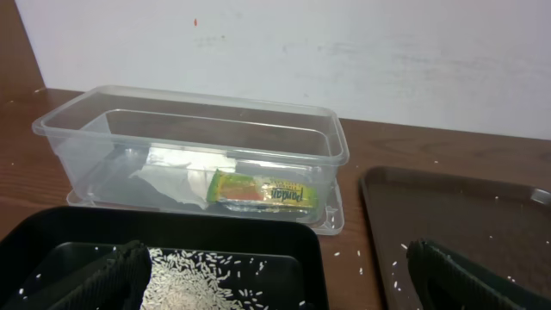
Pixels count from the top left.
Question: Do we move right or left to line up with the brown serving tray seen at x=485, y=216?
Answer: right

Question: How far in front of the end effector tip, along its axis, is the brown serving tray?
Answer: approx. 22.8 cm

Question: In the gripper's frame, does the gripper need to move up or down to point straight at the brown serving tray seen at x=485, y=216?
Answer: down

